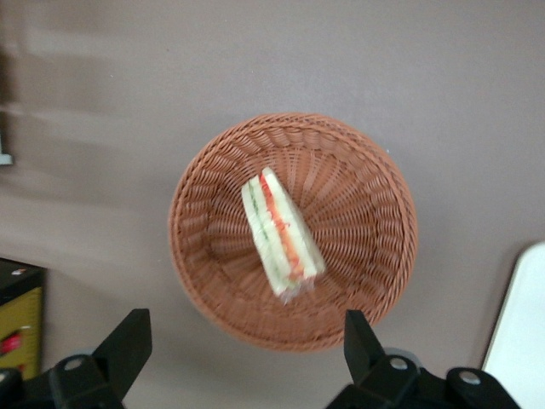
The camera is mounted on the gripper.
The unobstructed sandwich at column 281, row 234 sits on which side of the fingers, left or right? right
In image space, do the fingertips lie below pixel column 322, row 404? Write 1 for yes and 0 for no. 0
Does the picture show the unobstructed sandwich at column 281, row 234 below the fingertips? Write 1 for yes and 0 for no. 0
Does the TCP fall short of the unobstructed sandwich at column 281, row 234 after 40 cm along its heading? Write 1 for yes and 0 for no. 0
